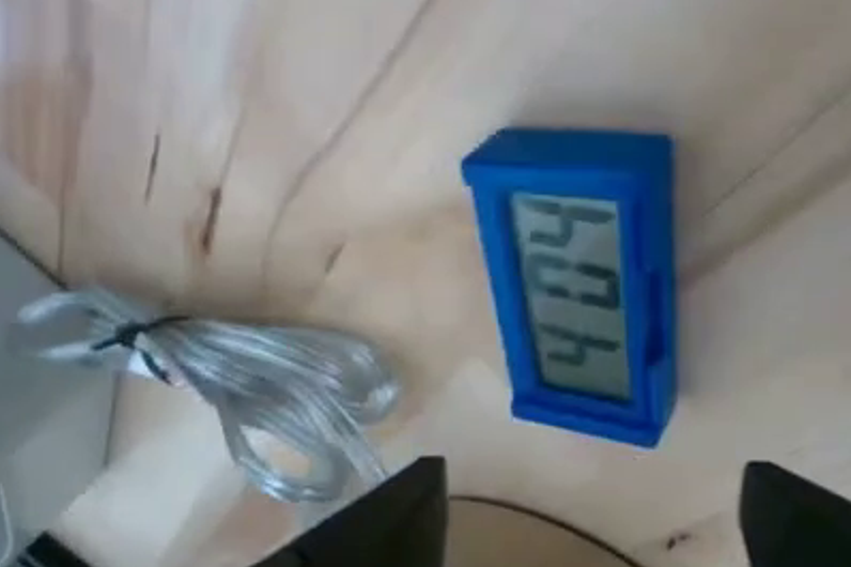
How far are the gripper fingertips from the grey digit display? Roughly is fine. Answer in a sentence.
=> Measured at the fingertips, my distance to the grey digit display is 4cm.
